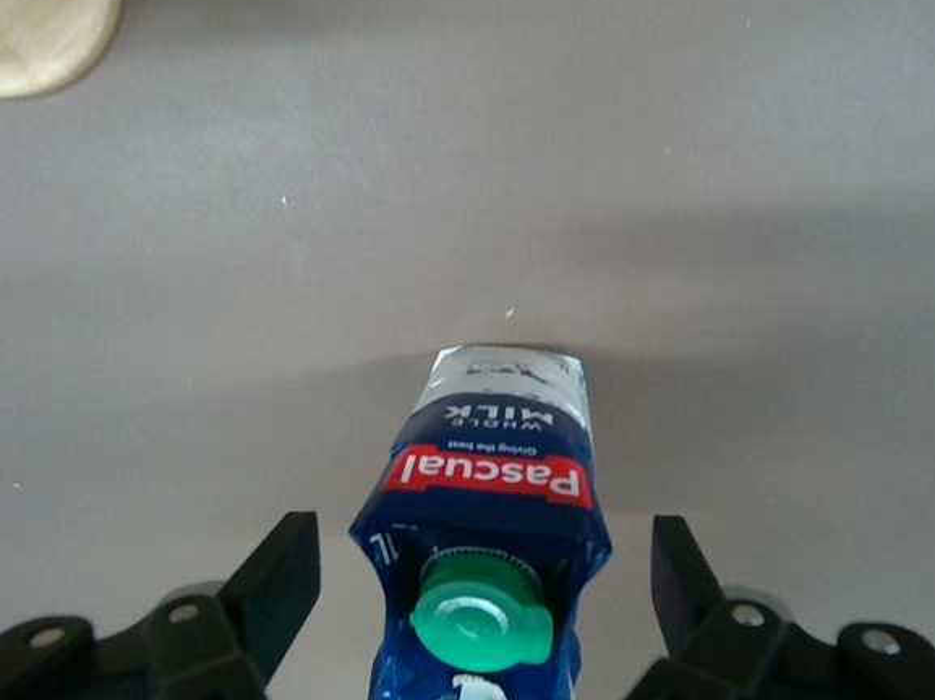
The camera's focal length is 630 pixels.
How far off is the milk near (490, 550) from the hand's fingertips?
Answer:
Close to 0.012 metres.
